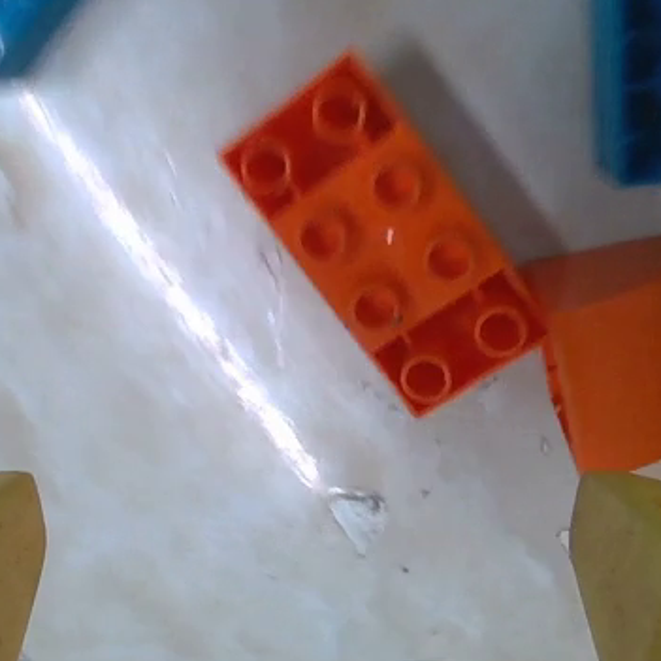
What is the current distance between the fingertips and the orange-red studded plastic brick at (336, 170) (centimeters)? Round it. 6
